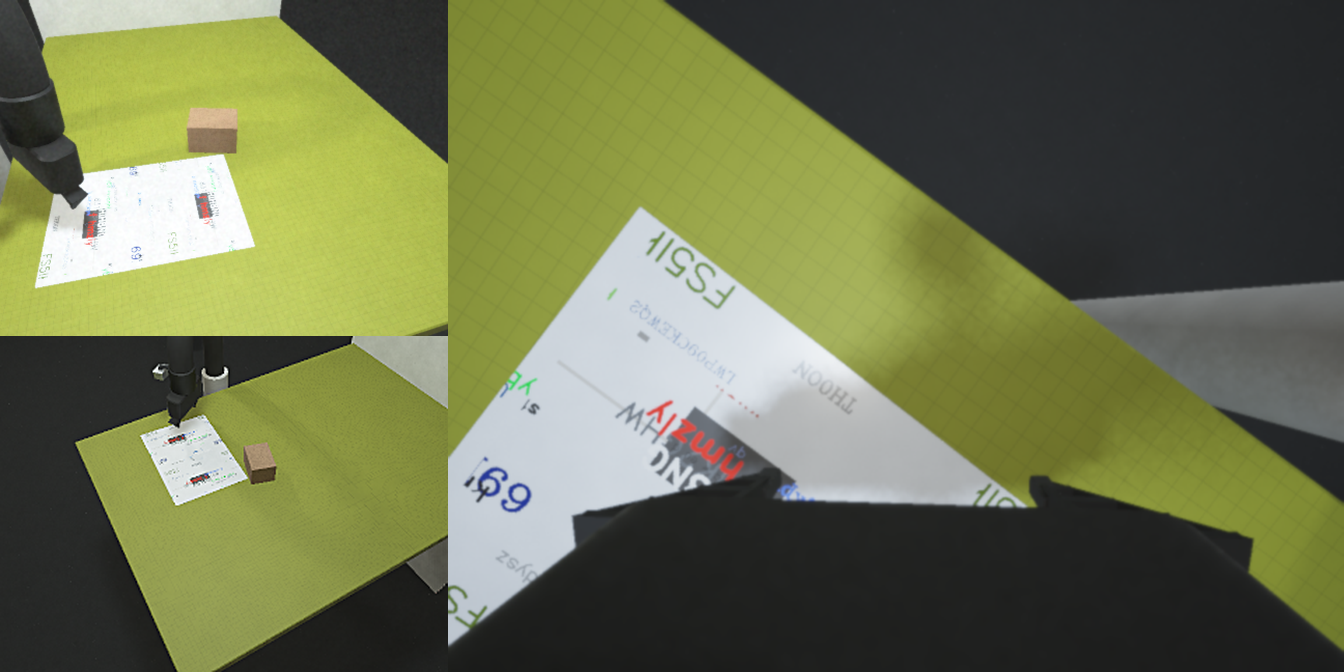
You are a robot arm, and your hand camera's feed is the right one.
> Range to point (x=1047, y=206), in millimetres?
About 871 millimetres from the camera.
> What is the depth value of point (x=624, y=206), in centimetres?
Maybe 14.7 centimetres.
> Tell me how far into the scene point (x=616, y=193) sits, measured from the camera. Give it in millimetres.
147 millimetres or so.
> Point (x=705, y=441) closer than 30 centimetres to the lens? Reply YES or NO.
YES.
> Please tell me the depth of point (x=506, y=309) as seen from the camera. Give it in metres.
That's 0.148 metres.
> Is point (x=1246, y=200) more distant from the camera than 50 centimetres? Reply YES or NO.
YES.
